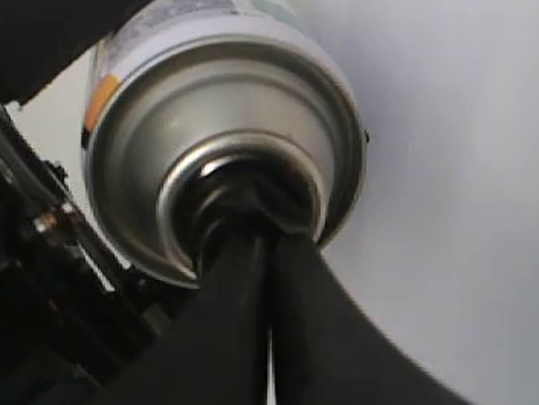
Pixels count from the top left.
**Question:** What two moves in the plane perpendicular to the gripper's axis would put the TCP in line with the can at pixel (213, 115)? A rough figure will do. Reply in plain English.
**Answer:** The alignment correction needed for the can at pixel (213, 115) in the end effector's frame is 1 centimeter left and 2 centimeters up.

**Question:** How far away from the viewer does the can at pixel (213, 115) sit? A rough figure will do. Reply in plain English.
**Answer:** Seen from the camera, the can at pixel (213, 115) lies at a depth of 15 centimeters.

